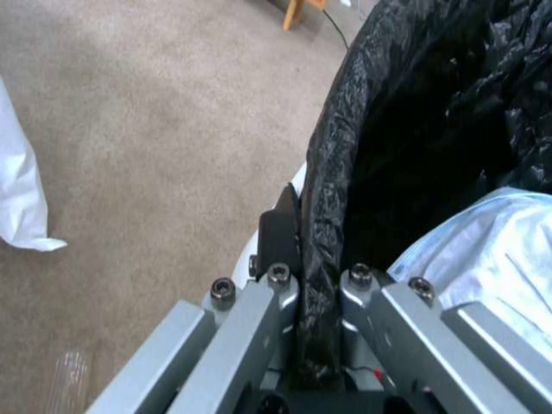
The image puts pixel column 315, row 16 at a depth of 164cm.
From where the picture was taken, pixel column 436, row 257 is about 18cm away.
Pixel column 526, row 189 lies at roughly 18cm from the camera.
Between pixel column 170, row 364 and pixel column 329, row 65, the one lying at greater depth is pixel column 329, row 65.
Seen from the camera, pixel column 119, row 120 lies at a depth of 72cm.
